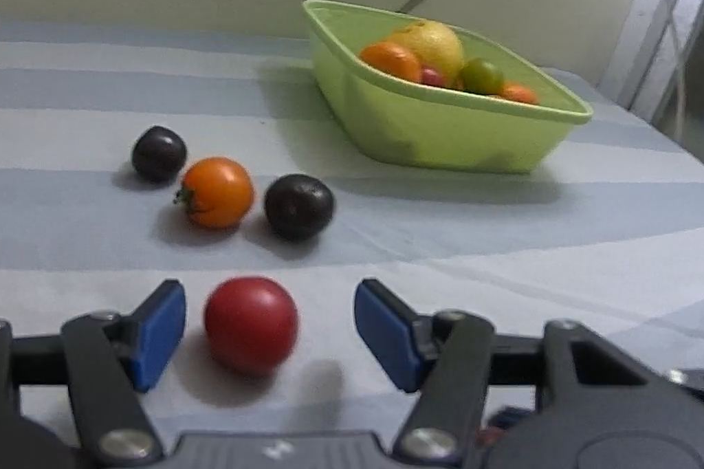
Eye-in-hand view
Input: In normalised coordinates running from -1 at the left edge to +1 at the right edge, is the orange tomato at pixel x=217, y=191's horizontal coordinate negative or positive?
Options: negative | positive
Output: negative
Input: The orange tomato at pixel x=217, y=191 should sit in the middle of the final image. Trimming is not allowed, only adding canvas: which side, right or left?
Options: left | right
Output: left
